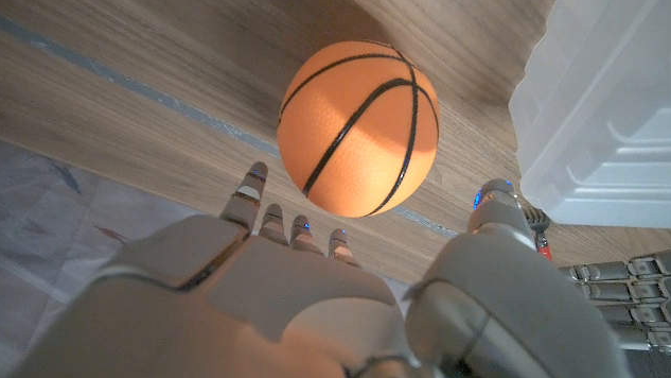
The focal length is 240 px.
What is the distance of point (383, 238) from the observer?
0.445 meters

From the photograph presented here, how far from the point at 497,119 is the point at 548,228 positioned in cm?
23.9

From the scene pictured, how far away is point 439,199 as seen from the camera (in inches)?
12.77

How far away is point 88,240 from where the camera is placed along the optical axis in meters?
0.374

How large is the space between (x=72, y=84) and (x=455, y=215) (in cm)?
49.2

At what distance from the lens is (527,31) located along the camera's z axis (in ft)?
0.532

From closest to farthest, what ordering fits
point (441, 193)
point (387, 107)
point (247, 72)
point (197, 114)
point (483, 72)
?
point (387, 107), point (483, 72), point (247, 72), point (197, 114), point (441, 193)

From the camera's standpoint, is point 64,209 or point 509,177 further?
point 64,209

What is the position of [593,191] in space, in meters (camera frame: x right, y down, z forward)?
(0.142, 0.001, 0.126)

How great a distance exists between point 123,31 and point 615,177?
14.03 inches

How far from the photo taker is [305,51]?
0.647ft

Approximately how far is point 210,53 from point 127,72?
0.101 m

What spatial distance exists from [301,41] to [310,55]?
0.44 inches

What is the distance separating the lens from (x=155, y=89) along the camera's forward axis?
251mm

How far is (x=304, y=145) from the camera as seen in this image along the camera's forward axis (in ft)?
0.444

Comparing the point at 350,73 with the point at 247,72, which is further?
the point at 247,72

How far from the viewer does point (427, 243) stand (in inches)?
17.16

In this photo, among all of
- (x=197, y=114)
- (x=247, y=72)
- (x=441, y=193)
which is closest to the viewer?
(x=247, y=72)

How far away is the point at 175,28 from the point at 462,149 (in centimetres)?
28.4

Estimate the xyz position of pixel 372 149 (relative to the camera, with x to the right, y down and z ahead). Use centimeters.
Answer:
(2.0, -1.9, 12.6)

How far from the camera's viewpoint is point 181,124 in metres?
0.287

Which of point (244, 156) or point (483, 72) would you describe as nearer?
point (483, 72)

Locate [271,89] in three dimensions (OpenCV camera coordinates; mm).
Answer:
(-61, -87, 230)
